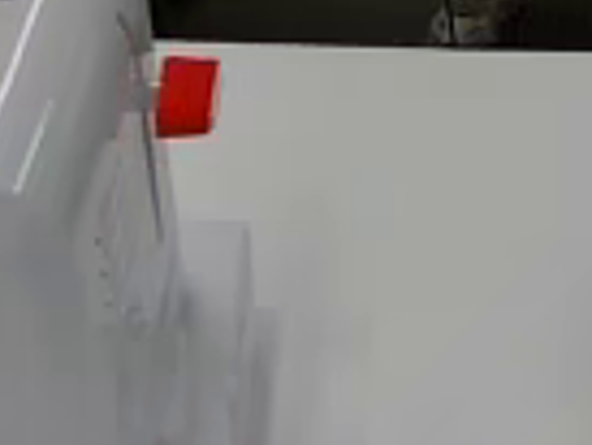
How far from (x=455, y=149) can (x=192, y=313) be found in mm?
223

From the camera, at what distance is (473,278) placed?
646mm

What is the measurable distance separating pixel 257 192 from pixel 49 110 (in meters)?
0.317

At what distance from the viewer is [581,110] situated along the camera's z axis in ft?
2.414

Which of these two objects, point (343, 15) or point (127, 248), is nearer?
point (127, 248)

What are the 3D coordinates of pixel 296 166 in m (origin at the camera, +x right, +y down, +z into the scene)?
(0.000, -0.030, 0.707)

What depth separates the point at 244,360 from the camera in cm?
56.1

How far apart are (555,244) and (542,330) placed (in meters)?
0.059

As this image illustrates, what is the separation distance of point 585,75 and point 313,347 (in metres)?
0.257

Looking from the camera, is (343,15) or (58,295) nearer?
(58,295)

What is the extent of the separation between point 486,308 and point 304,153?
14.4 centimetres

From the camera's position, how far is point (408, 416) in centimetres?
58.6

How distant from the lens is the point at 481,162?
706 mm

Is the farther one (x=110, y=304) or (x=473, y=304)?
(x=473, y=304)

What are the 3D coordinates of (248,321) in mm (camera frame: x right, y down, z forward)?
(-21, 43, 566)

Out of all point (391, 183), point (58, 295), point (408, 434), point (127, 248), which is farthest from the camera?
point (391, 183)

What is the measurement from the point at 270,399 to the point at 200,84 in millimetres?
193

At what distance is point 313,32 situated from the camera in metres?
1.921

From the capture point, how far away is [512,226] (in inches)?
26.43

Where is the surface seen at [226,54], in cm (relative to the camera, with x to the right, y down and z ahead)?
(-4.1, -10.1, 77.9)

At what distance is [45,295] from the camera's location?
37.2 cm

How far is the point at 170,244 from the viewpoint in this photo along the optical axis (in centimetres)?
50.9

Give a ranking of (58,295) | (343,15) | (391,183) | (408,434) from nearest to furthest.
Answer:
(58,295), (408,434), (391,183), (343,15)
